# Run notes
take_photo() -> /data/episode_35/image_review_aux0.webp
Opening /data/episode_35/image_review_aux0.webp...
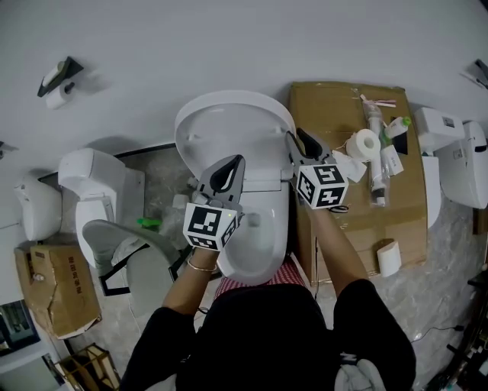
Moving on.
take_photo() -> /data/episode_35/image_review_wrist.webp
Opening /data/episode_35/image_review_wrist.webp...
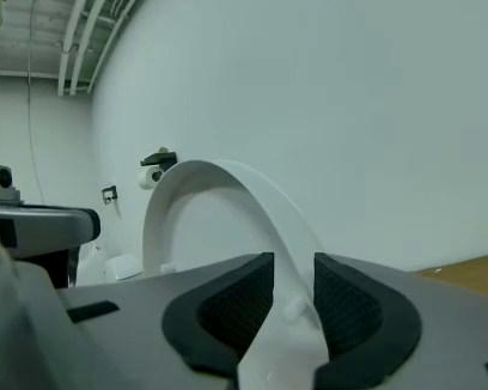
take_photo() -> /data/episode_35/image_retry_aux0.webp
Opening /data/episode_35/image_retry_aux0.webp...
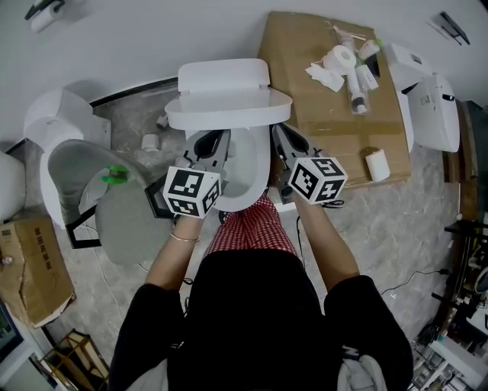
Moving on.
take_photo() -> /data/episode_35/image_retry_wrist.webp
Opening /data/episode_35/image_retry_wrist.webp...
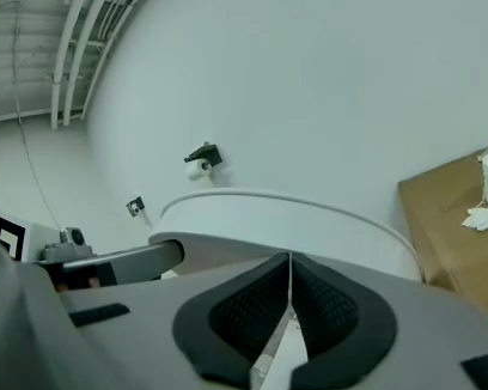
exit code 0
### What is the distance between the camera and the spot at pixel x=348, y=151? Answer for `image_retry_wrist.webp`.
~0.568 metres

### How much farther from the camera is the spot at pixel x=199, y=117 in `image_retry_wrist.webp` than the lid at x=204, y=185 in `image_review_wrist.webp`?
0.666 metres

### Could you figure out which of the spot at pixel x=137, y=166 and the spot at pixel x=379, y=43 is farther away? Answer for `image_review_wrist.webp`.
the spot at pixel x=137, y=166

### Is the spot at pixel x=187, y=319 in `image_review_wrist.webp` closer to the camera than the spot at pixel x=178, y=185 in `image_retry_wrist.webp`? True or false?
true

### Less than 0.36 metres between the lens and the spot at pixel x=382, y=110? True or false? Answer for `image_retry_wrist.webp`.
false

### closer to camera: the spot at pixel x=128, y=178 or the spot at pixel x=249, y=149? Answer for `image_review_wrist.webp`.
the spot at pixel x=249, y=149

